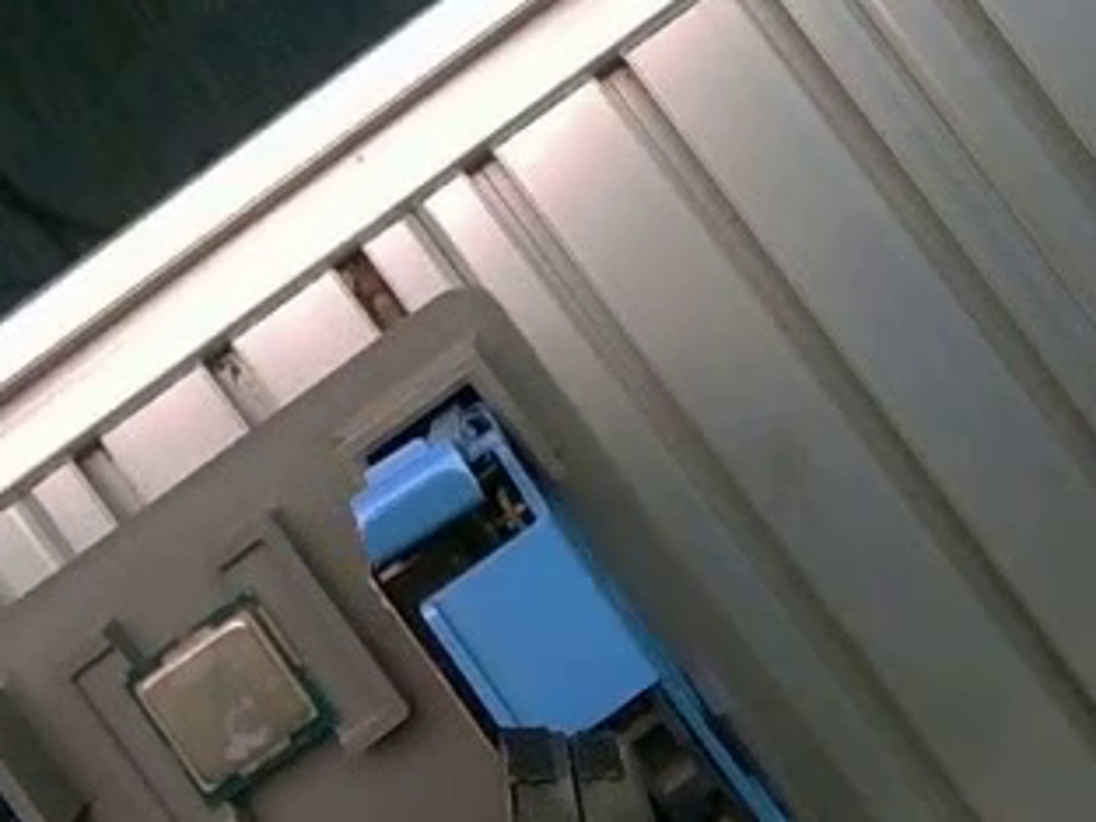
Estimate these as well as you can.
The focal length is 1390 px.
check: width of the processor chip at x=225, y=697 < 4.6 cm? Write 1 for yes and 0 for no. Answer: 1
